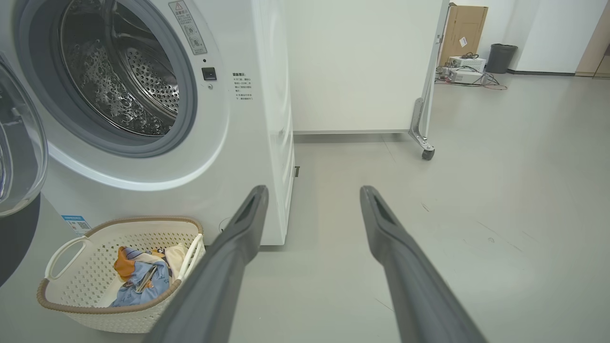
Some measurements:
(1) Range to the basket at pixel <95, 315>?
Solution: 402 millimetres
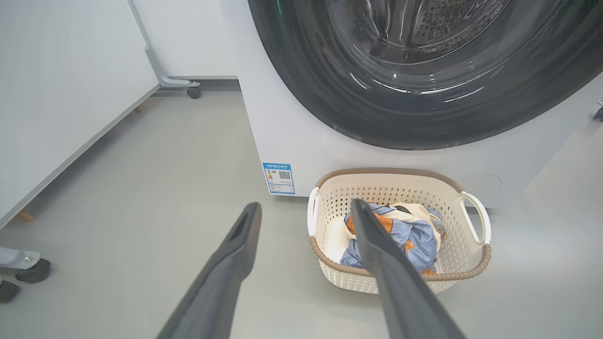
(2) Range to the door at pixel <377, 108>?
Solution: 371 millimetres
